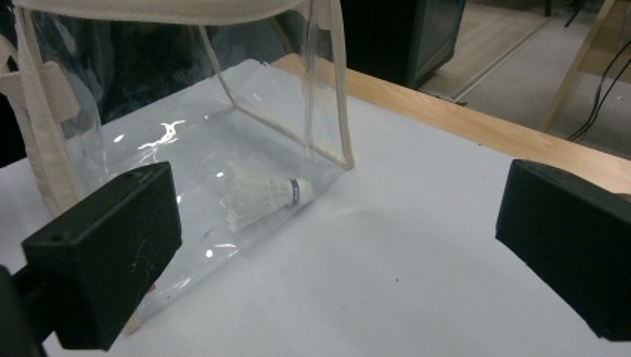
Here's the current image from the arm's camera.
- Distance of point (x=511, y=46) from camera < 100 centimeters? (Y/N)
- N
- Who's closer to the camera, the shuttlecock at (x=262, y=197) or point (x=415, y=85)?
- The shuttlecock at (x=262, y=197)
- Which one is more in the foreground, point (x=127, y=235) or point (x=335, y=220)?
- Point (x=127, y=235)
- Please identify which of point (x=426, y=69) and point (x=579, y=261) is nearest the camera.
- Point (x=579, y=261)
